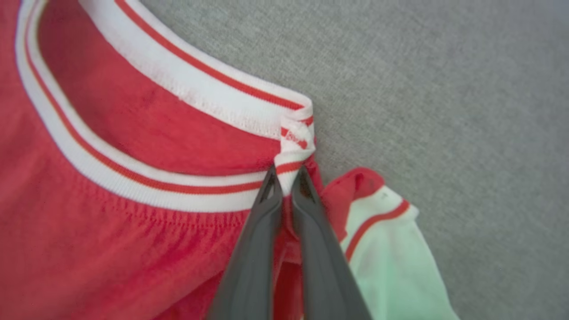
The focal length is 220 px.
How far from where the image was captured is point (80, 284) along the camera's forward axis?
8.2cm

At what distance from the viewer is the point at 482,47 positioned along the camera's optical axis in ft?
0.37

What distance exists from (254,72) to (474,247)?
0.454ft

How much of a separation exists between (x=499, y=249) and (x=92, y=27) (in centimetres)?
22.6

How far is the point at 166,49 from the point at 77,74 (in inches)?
1.57

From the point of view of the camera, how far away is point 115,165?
3.46 inches

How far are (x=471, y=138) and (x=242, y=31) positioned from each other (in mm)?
124

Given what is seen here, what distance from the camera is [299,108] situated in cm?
9.7

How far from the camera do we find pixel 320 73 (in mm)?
100

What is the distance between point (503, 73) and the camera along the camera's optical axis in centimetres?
11.4

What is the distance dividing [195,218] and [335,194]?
2.32 inches

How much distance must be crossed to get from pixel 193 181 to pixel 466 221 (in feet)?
0.43

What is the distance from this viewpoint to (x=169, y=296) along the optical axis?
0.273 feet

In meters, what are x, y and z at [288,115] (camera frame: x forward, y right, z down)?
(0.096, 0.002, -0.019)

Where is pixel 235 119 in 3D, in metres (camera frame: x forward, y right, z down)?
(0.096, -0.021, -0.017)

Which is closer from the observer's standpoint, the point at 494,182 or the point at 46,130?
the point at 46,130

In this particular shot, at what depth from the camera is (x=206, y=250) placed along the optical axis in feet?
0.29

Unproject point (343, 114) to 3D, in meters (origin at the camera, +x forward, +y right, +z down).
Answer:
(0.100, 0.028, -0.020)

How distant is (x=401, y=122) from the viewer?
0.338ft

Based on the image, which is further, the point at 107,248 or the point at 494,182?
the point at 494,182
